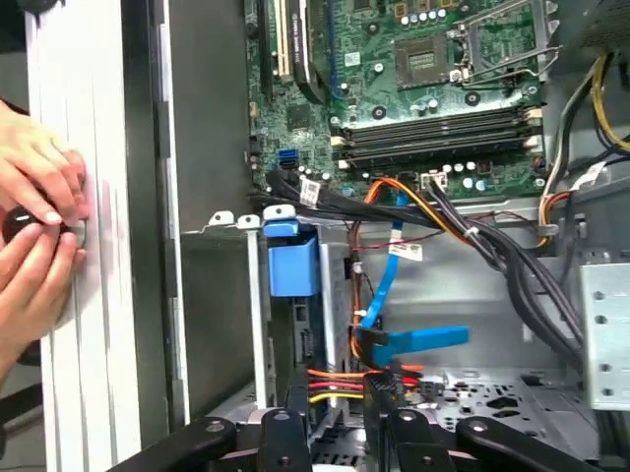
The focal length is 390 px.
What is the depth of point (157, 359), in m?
0.207
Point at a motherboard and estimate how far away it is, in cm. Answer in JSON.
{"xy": [368, 88], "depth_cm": 33.8}
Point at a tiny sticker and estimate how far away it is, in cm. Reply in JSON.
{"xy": [352, 58], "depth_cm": 34.3}
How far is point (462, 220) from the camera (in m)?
0.262
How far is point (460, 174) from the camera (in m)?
0.313
